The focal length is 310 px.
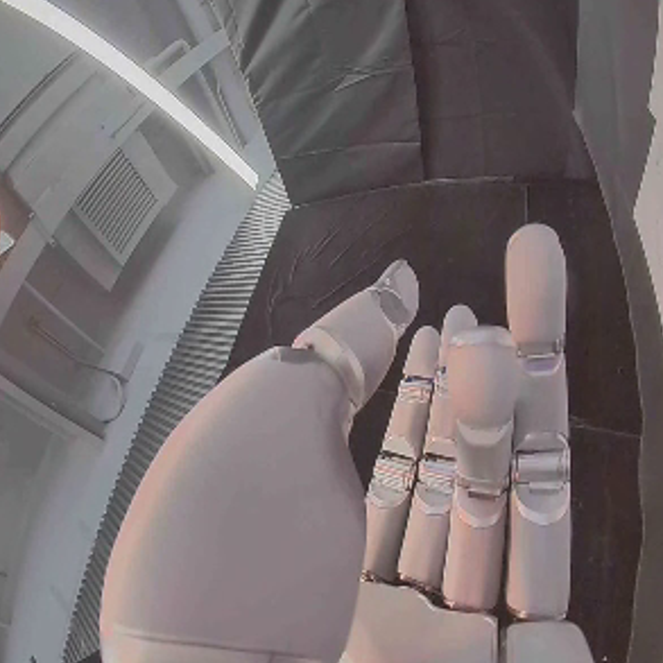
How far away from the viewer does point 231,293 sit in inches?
52.81

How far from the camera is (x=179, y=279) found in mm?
1822

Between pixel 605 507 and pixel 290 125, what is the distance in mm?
1494

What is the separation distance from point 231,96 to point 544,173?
241.0cm

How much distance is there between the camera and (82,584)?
104.4cm

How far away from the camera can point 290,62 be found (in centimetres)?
107.9

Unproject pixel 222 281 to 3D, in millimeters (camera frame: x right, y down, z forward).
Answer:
(-515, -201, 1427)

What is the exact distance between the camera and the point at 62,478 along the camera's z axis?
1228mm

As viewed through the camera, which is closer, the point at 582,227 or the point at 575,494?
the point at 575,494

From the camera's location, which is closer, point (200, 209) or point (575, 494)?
point (575, 494)

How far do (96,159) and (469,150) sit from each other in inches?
68.93

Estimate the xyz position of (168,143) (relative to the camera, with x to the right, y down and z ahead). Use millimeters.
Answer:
(-1079, -1054, 1821)

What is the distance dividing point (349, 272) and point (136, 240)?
1.444 metres

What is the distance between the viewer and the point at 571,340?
0.683 meters

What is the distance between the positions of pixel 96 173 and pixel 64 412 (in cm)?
102.9

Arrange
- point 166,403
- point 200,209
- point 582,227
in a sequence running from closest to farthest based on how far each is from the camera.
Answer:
point 582,227 → point 166,403 → point 200,209

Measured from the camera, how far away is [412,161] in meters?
1.163

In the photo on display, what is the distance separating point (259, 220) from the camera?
1561 millimetres

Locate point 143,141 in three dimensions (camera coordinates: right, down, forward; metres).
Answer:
(-1.128, -0.977, 1.599)

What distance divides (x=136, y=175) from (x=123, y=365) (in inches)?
36.36

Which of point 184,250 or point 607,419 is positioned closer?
point 607,419

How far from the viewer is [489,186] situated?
1.058 metres

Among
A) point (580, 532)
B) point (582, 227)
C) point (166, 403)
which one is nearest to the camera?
point (580, 532)
